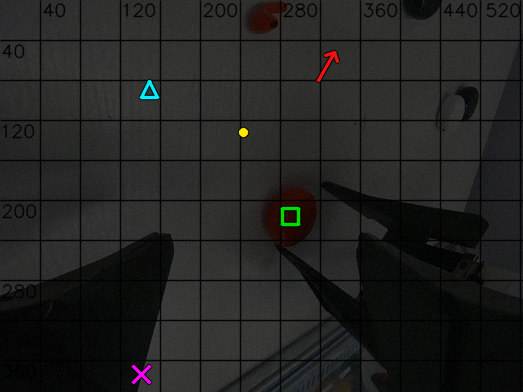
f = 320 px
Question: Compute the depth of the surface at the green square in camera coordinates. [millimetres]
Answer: 249

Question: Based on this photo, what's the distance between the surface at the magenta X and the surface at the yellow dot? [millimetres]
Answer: 150

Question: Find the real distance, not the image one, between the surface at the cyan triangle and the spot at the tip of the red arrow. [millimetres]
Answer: 155

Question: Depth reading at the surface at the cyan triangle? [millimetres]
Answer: 164

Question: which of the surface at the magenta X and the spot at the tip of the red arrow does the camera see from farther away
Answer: spot at the tip of the red arrow

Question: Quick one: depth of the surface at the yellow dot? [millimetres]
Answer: 214

